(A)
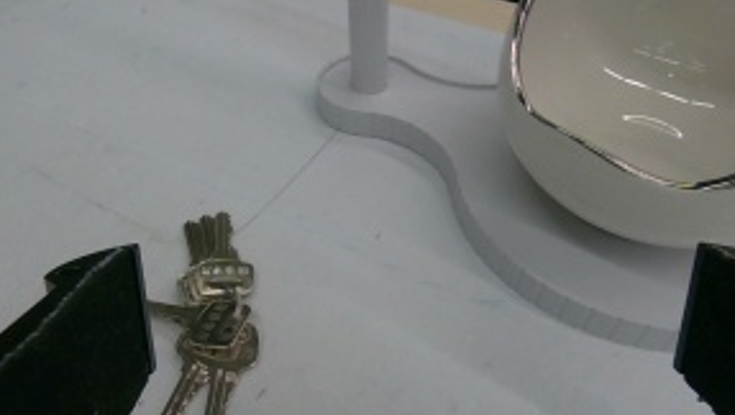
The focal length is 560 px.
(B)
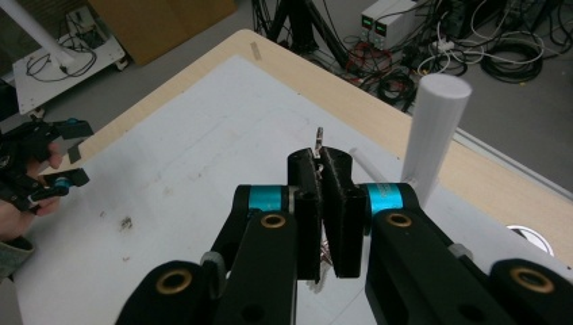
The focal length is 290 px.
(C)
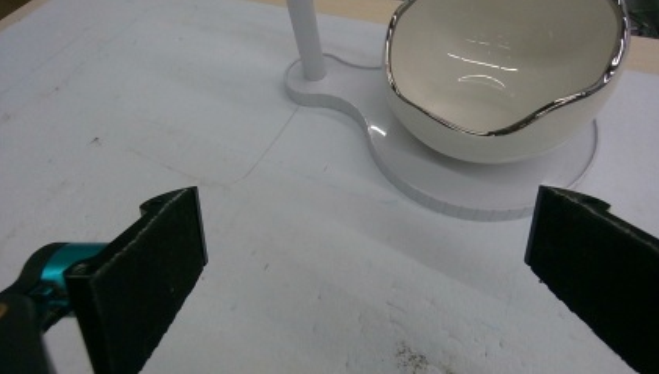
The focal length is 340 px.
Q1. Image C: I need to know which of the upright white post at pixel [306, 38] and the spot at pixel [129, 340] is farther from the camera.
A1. The upright white post at pixel [306, 38].

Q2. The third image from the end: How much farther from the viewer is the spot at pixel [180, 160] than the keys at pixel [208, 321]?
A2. Around 2.9 inches.

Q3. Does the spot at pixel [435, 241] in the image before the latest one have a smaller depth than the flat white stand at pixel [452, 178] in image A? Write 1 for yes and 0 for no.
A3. 1

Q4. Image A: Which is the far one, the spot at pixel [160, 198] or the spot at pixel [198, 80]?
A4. The spot at pixel [198, 80].

